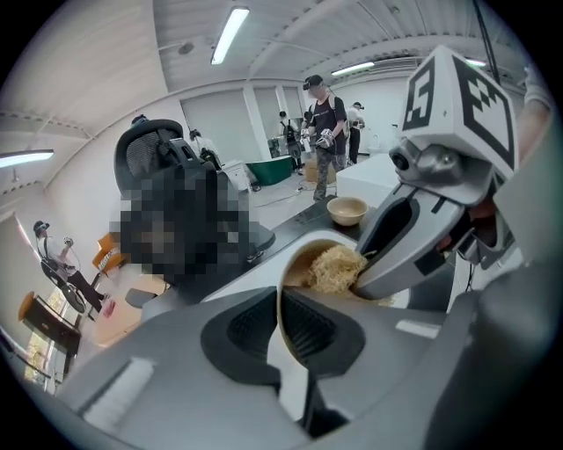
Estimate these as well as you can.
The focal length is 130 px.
What's the depth of pixel (282, 157) in this frame, in feet? Digits only. -> 10.1
Okay, pixel (269, 130) versus pixel (394, 284): which one's closer to the camera? -> pixel (394, 284)
Which lies at a shorter distance from the camera: pixel (231, 107) or pixel (324, 211)? -> pixel (324, 211)
Range to pixel (211, 112), in feet? Digits only. -> 7.7
what is distance of pixel (286, 215) to the camera
I need it in feet. Digits only. -> 6.7
